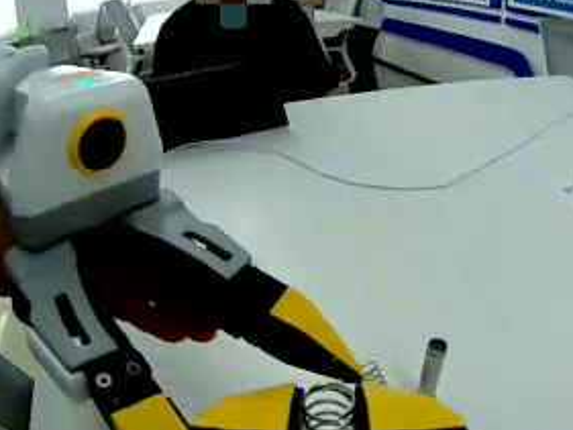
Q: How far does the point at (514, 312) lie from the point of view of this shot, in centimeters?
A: 30.3 centimeters
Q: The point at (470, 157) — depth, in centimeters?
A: 54.6 centimeters
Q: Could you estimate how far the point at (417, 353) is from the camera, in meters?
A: 0.285 meters
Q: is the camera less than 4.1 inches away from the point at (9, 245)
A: No
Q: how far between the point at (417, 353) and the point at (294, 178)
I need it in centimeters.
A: 29.9 centimeters
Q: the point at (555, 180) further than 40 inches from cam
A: No
